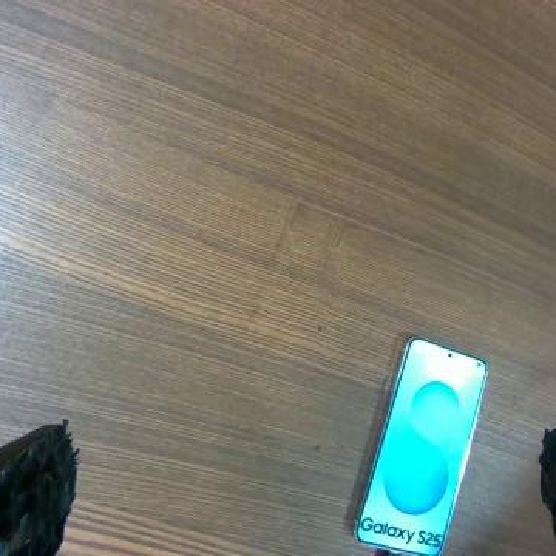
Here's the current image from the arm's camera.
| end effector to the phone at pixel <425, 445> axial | 19.9 centimeters |
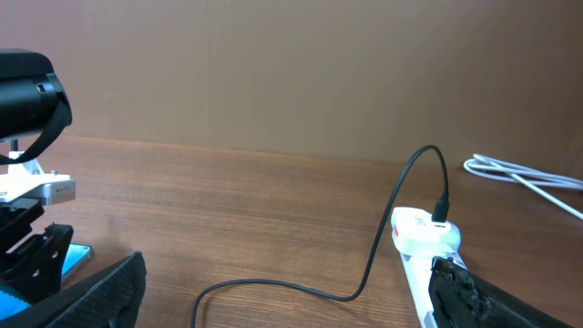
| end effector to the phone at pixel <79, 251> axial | 19.1 centimeters |
